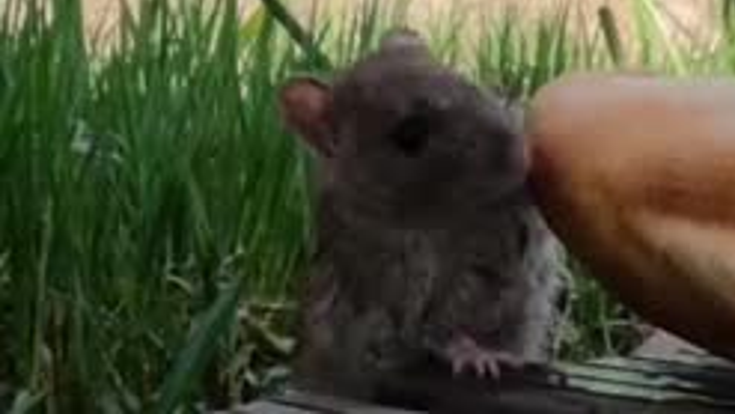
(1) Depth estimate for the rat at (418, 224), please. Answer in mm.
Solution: 899 millimetres
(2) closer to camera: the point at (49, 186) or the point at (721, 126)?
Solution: The point at (721, 126)
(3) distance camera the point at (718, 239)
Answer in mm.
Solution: 833 millimetres
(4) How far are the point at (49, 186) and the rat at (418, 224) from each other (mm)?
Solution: 247 millimetres
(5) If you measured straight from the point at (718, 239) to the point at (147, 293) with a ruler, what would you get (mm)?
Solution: 329 millimetres
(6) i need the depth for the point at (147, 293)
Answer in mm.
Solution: 1111 millimetres
